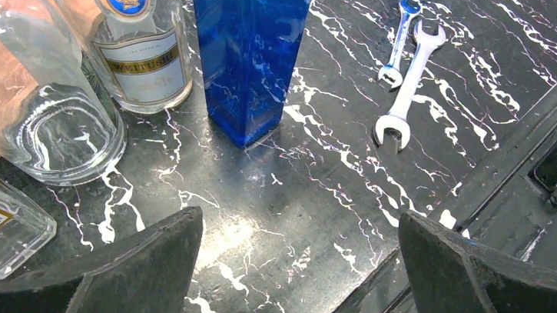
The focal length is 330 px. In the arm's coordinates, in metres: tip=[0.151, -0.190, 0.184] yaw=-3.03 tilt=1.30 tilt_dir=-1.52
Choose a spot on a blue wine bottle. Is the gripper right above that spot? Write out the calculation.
Blue wine bottle: at (250, 19)
Where the gripper would land: (264, 271)
Error right in the image ≈ -0.030 m
Error up in the image ≈ 0.126 m
Image right, in the arm's axes = (cos(yaw), sin(yaw)) = (cos(-3.03), sin(-3.03)) = (-0.994, -0.111)
Image up, in the arm's axes = (-sin(yaw), cos(yaw)) = (0.111, -0.994)
Move = error right × image right + error up × image up = -0.030 × (-0.994, -0.111) + 0.126 × (0.111, -0.994) = (0.044, -0.122) m
Goal = tip + move = (0.151, -0.190) + (0.044, -0.122) = (0.195, -0.312) m
Distance to move = √(0.044² + (-0.122)²) = 0.130 m
Lined up (within 0.02 m)? 0.130 ≥ 0.02, so no
